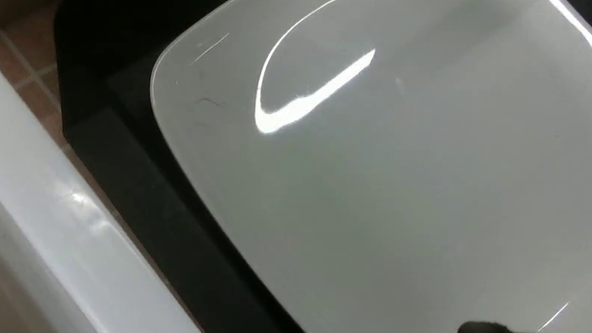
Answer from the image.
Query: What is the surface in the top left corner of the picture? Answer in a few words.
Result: a brown tiled floor
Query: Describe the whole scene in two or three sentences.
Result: A smooth, glossy, pale grey surface with rounded corners fills most of the view, with bright light reflecting off it. Beside it are something black and a shiny white edge on the left. A bit of brown tiled floor shows in the top left corner.
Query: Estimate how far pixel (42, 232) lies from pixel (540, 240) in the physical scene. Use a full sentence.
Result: The 3D distance between pixel (540, 240) and pixel (42, 232) comes to 26.6 cm.
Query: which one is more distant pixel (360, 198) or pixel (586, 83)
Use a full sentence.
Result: In this photo, of pixel (360, 198) and pixel (586, 83), the more distant one is pixel (586, 83).
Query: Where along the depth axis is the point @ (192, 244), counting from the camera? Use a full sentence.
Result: In this image, the depth of the point @ (192, 244) is roughly 29.3 cm.
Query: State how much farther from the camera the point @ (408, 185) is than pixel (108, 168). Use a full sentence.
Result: Relative to the camera, the point @ (408, 185) is deeper than pixel (108, 168) by 4.8 cm.
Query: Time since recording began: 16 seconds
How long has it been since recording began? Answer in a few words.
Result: 16 seconds
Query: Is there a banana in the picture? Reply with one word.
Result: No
